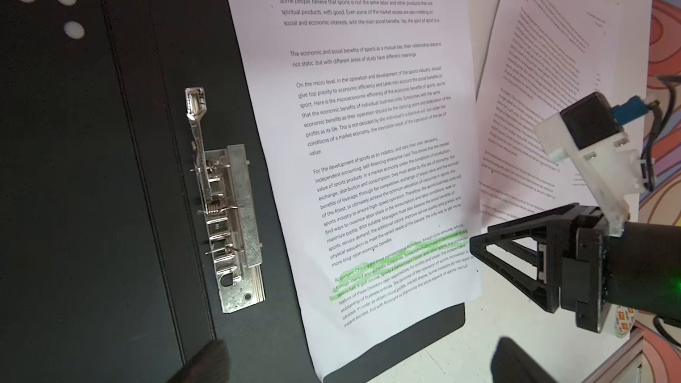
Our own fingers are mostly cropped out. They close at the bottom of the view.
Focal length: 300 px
Query: Relative to the hand, does the green-highlighted passage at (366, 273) fall on the left or right?
A. left B. right
Result: B
Query: how far forward must the claw go to be level with the green-highlighted passage
A. 14 centimeters B. 9 centimeters C. 6 centimeters
Result: A
